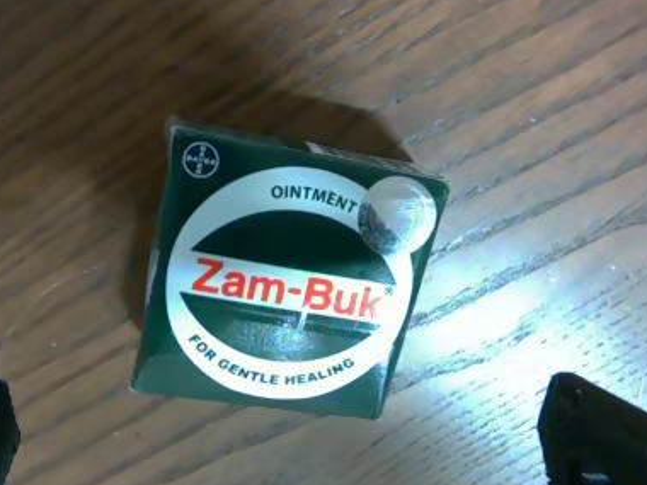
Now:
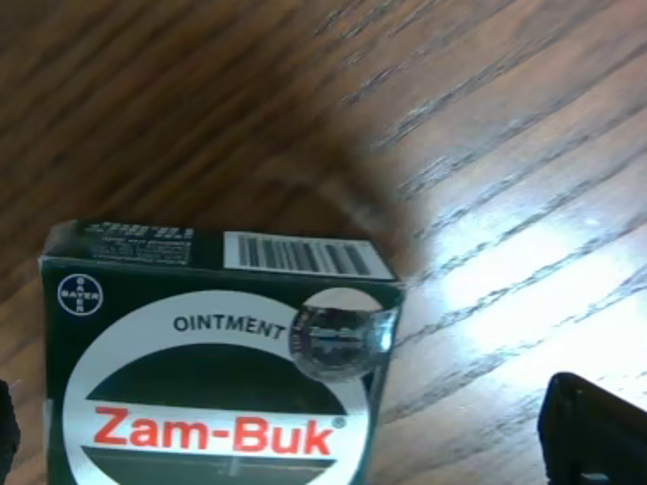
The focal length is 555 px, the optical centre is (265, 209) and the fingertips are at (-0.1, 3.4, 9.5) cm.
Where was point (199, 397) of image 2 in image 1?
[281, 257]
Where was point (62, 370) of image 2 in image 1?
[174, 224]
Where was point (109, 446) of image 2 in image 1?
[204, 294]
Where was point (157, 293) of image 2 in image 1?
[262, 164]
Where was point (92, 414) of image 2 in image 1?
[194, 264]
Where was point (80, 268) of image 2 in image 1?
[204, 137]
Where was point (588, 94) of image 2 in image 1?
[589, 61]
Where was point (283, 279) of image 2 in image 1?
[359, 164]
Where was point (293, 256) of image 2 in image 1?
[360, 157]
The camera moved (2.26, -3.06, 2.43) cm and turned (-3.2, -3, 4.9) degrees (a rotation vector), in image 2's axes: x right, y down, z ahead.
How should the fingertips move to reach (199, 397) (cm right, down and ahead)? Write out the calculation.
In image 1: (281, 257)
Lens distortion: small
With the camera's turn undone = (281, 257) rotated by (3.2, 3, -4.9) degrees = (313, 223)
Parallax in y = 223 − 397 = -174 px
Pixels from centre = 223 − 209 = 14 px
Depth = (focal length × move down − pixels from centre × move ahead) ÷ parallax = (555 × (-3.06) − 14 × 2.43) ÷ (-174) = (-1698.3 − 34.02) ÷ (-174) = -1732.32 ÷ (-174) = 10.0 cm
Right of the camera = (x − centre x) × depth ÷ focal length = (199 − 265) × 10.0 ÷ 555 = -1.2 cm
Down from the camera = (y − centre y) × depth ÷ focal length = (397 − 209) × 10.0 ÷ 555 = 3.4 cm
From the fingertips = (right, down, depth) − fingertips = (-1.2, 3.4, 10.0) − (-0.1, 3.4, 9.5) = (-1.1, 0.0, 0.5) cm
Would closing now pinch that exact spot? yes
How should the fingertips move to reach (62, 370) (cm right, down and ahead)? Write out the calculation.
In image 1: (174, 224)
Lens distortion: small
With the camera's turn undone = (174, 224) rotated by (3.2, 3, -4.9) degrees = (204, 199)
Parallax in y = 199 − 370 = -171 px
Pixels from centre = 199 − 209 = -10 px
Depth = (focal length × move down − pixels from centre × move ahead) ÷ parallax = (555 × (-3.06) − (-10) × 2.43) ÷ (-171) = (-1698.3 − (-24.3)) ÷ (-171) = -1674 ÷ (-171) = 9.8 cm
Right of the camera = (x − centre x) × depth ÷ focal length = (62 − 265) × 9.8 ÷ 555 = -3.6 cm
Down from the camera = (y − centre y) × depth ÷ focal length = (370 − 209) × 9.8 ÷ 555 = 2.8 cm
From the fingertips = (right, down, depth) − fingertips = (-3.6, 2.8, 9.8) − (-0.1, 3.4, 9.5) = (-3.5, -0.6, 0.3) cm
Would closing now pinch that exact spot? maybe
